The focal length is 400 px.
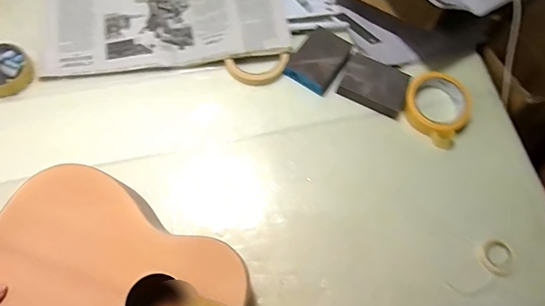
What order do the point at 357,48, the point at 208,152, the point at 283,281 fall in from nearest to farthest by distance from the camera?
1. the point at 283,281
2. the point at 208,152
3. the point at 357,48

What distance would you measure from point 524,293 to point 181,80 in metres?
0.561

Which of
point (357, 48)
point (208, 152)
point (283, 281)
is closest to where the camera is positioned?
point (283, 281)

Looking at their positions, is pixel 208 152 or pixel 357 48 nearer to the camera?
pixel 208 152

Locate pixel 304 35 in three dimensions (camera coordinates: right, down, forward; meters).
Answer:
(0.051, -0.190, 0.641)

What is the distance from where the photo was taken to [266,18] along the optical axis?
640 millimetres

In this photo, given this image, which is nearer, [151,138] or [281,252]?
[281,252]

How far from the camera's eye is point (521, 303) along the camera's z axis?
50.7cm

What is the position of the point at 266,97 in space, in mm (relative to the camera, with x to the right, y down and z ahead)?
(-9, -85, 610)

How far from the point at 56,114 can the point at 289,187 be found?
0.362 metres

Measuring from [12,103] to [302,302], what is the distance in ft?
1.658

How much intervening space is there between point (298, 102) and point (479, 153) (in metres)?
0.277

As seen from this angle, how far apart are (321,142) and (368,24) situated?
0.769 ft

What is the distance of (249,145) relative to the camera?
1.925ft

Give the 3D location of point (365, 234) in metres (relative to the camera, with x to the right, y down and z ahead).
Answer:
(0.128, 0.113, 0.545)

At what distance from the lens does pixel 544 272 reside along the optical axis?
0.523 m

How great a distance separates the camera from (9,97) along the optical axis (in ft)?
1.946

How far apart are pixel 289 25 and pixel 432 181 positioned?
32.9cm

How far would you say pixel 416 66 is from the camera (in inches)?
24.92

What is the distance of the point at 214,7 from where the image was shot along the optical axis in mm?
652

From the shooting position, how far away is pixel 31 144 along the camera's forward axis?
57.8cm

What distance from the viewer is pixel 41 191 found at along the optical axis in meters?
0.404
